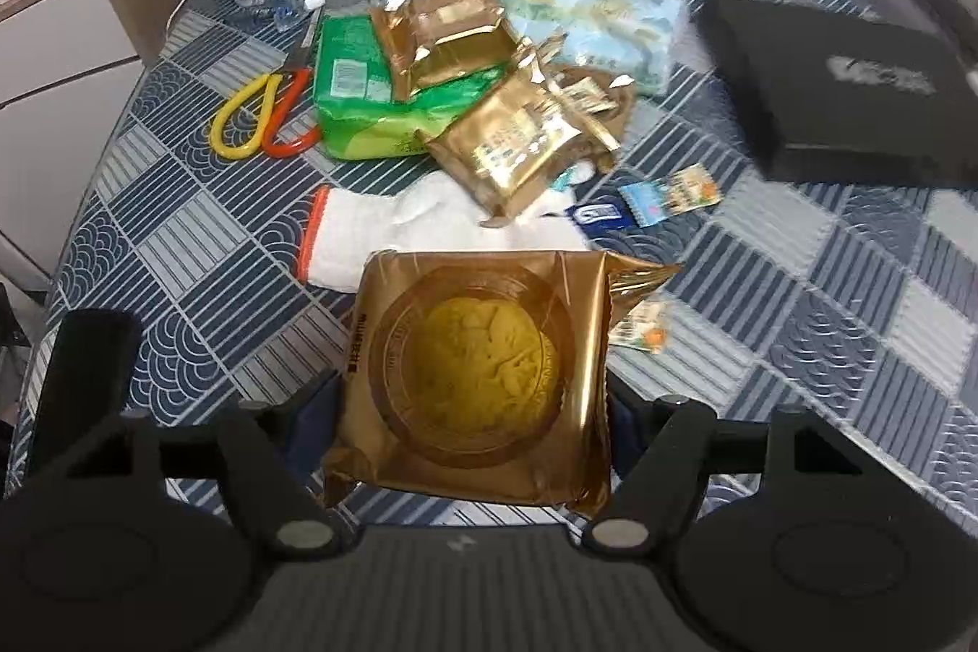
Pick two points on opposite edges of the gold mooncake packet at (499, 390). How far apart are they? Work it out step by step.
Real span ≈ 6.4 cm
Edge pixels: (495, 501), (505, 252)
Apparent span = √((505 - 495)² + (501 - 252)²) = 249 px
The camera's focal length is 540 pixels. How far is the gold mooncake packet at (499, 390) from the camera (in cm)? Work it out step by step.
Distance from the camera = focal length × real span / apparent span = 540 × 6.4 / 249 = 13.9 cm
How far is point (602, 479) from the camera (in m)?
0.115
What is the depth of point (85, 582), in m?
0.042
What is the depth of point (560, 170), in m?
0.323
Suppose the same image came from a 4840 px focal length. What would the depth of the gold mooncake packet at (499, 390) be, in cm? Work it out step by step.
Distance from the camera = focal length × real span / apparent span = 4840 × 6.4 / 249 = 124.4 cm
